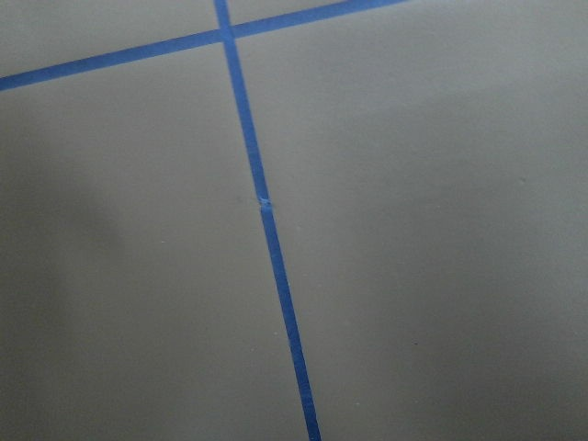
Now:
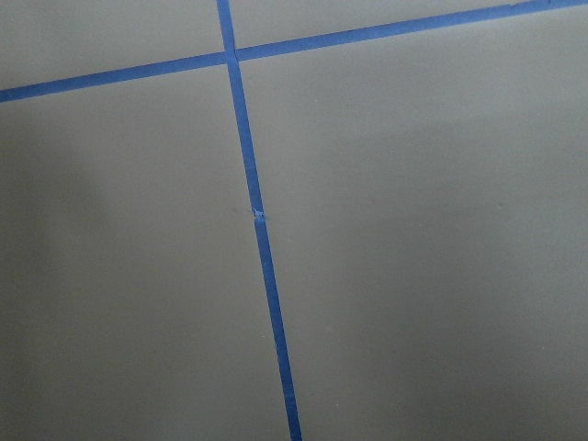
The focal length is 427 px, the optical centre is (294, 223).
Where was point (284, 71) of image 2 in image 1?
[284, 46]
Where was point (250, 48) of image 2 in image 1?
[246, 24]
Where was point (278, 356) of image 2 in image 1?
[292, 354]
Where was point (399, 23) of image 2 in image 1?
out of view
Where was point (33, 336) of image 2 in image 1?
[28, 345]
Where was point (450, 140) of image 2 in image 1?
[466, 112]
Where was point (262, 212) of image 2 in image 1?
[268, 200]
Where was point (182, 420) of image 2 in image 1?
[192, 428]
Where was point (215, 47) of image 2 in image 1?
[209, 24]
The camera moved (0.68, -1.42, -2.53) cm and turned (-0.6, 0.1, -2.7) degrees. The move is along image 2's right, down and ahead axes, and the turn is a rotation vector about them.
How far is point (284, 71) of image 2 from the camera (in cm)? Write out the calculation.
In image 1: (284, 46)
Lens distortion: small
Without the rotation = (284, 46) rotated by (0.6, -0.1, 2.7) degrees = (292, 40)
Shift in y = 40 - 71 = -31 px
Pixels from centre = 40 - 223 = -183 px
Depth = (focal length * move down - pixels from centre * move ahead) / shift = (427 * (-1.42) - (-183) * (-2.53)) / (-31) = (-606.34 - 462.99) / (-31) = -1069.33 / (-31) = 34.5 cm
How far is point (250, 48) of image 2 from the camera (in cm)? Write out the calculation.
In image 1: (246, 24)
Lens distortion: small
Without the rotation = (246, 24) rotated by (0.6, -0.1, 2.7) degrees = (255, 16)
Shift in y = 16 - 48 = -32 px
Pixels from centre = 16 - 223 = -207 px
Depth = (focal length * move down - pixels from centre * move ahead) / shift = (427 * (-1.42) - (-207) * (-2.53)) / (-32) = (-606.34 - 523.71) / (-32) = -1130.05 / (-32) = 35.3 cm
